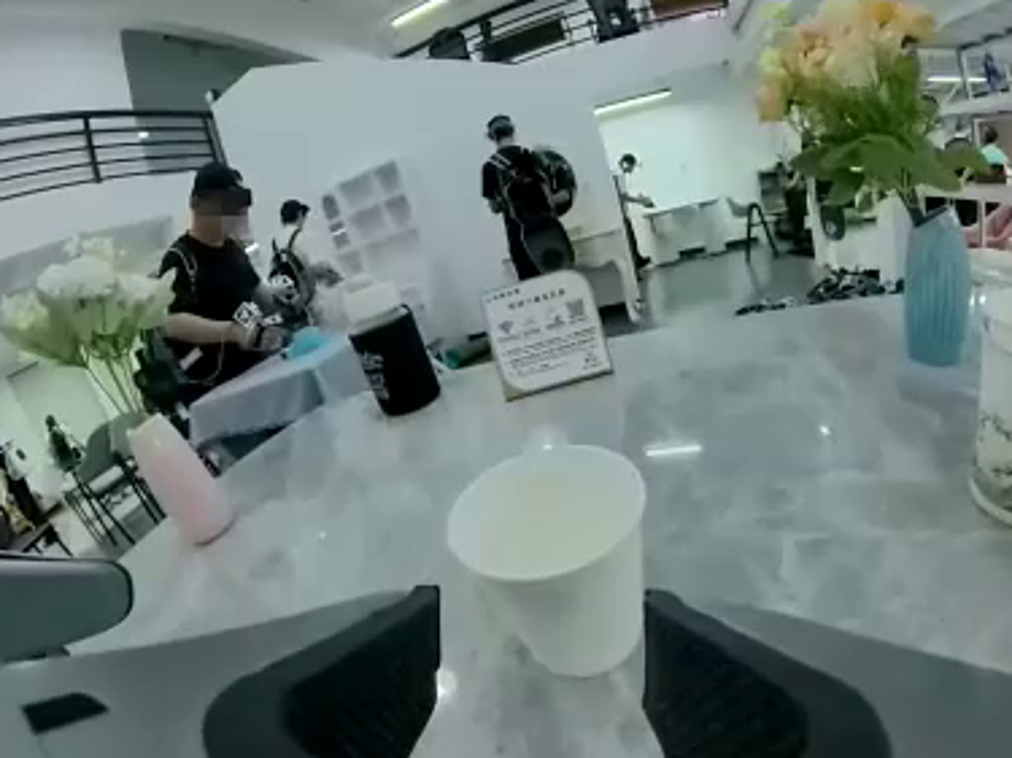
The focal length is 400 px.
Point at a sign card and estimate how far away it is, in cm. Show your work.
Position in the image: (551, 333)
Opposite edges: (493, 346), (597, 317)
Span in pixels = sqrt((597 - 493)^2 + (346 - 317)^2) = 108 px
True span ≈ 11.5 cm
Distance = focal length * true span / span in pixels = 400 * 11.5 / 108 = 42.6 cm
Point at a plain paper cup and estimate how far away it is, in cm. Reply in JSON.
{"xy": [543, 559], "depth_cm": 11.9}
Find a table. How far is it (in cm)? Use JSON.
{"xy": [792, 486], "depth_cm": 20.6}
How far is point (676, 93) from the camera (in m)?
3.987
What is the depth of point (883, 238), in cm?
206.0
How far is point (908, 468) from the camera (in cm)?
18.1
